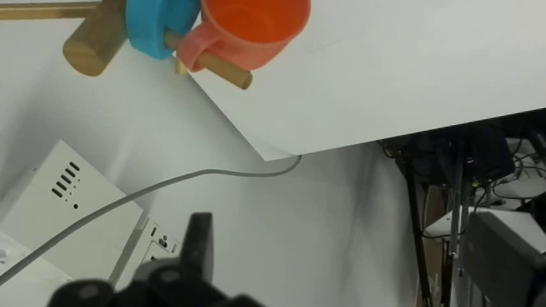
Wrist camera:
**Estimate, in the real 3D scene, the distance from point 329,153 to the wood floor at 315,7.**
not visible

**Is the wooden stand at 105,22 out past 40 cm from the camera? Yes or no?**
no

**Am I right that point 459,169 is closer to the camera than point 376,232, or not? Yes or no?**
yes

